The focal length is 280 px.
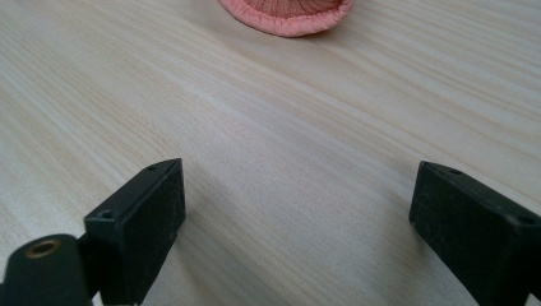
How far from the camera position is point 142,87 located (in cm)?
13.2

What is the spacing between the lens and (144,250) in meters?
0.07

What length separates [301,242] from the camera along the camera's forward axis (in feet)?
0.32

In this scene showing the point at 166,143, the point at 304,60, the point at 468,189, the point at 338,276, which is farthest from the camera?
the point at 304,60

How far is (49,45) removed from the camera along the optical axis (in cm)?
14.6

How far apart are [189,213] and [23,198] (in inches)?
2.54

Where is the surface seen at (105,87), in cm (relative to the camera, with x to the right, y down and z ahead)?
(-7.9, -3.1, 13.2)

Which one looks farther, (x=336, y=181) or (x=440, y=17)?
(x=440, y=17)

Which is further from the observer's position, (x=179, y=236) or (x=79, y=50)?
(x=79, y=50)

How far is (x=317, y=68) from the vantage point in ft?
0.45

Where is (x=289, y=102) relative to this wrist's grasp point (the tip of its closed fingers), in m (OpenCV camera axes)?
(0.000, -0.030, 0.015)

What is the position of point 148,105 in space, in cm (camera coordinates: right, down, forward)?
(-5.6, -2.2, 12.7)

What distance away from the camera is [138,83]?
0.13 m

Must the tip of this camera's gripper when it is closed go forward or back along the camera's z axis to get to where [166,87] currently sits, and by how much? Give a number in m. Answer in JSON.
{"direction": "forward", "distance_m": 0.019}

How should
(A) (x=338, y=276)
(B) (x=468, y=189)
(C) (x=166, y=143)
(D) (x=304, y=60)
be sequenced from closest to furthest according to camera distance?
1. (B) (x=468, y=189)
2. (A) (x=338, y=276)
3. (C) (x=166, y=143)
4. (D) (x=304, y=60)

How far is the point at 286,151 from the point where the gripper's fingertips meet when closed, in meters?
0.008

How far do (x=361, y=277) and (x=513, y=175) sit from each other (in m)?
0.08

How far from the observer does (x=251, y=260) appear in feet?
0.31

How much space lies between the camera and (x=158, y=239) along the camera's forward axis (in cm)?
7.1

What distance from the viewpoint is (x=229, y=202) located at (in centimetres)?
10.5

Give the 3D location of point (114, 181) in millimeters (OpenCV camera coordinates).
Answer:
(-61, 11, 109)

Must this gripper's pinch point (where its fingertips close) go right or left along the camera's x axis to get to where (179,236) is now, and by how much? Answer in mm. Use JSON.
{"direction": "left", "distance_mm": 41}

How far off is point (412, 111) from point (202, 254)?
0.11m

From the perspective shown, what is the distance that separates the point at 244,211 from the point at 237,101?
0.170ft

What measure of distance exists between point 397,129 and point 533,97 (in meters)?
0.07

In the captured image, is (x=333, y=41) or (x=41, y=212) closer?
(x=41, y=212)

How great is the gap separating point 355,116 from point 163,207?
8.9 cm
